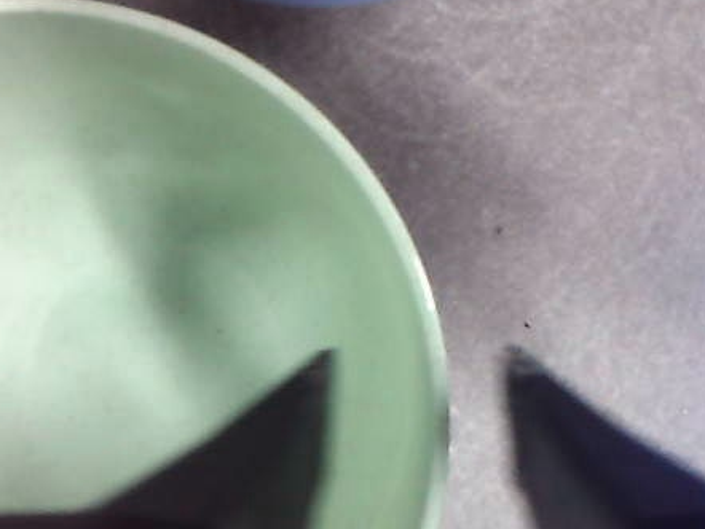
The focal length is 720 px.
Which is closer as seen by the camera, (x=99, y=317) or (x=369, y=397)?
(x=369, y=397)

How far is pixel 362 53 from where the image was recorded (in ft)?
0.687

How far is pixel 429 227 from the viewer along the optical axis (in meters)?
0.206

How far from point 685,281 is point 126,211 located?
0.511 ft

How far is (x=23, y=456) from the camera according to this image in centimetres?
20.1

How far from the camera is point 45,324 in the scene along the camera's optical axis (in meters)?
0.209

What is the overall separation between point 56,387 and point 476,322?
0.379 feet

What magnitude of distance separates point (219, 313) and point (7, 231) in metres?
0.057

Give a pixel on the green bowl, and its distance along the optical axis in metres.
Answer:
[107,257], 0.206 metres

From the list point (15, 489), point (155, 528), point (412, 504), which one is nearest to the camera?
point (155, 528)

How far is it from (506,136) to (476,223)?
2.7 centimetres

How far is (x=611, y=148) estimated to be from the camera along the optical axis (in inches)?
7.94

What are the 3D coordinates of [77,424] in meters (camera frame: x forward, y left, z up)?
(0.205, 0.073, -0.042)

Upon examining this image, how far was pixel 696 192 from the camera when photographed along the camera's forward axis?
0.199m

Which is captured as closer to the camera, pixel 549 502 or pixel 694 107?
pixel 549 502

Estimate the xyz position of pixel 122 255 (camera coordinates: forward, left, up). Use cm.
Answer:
(20.6, 6.3, 0.3)

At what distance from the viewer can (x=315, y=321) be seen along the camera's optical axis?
0.611ft

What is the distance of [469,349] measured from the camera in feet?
0.671
